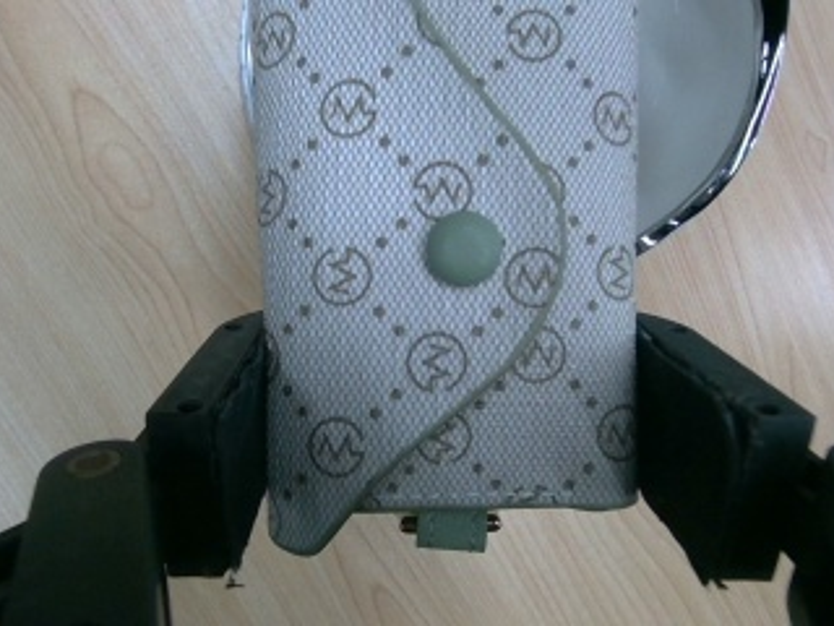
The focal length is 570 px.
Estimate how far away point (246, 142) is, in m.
0.207
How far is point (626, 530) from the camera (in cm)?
25.6
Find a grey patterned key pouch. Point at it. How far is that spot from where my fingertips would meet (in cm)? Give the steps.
Where the fingertips would meet: pixel (442, 345), depth: about 11.2 cm
Grey patterned key pouch: pixel (441, 110), depth: about 8.0 cm
Ahead = object depth - fingertip depth = 8.0 - 11.2 = -3.2 cm
Right of the fingertips: about -0.3 cm
Down from the fingertips: about -3.5 cm
Distance = sqrt(ahead^2 + right^2 + down^2) = sqrt((-3.2)^2 + (-0.3)^2 + (-3.5)^2) = 4.8 cm
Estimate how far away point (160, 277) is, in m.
0.203
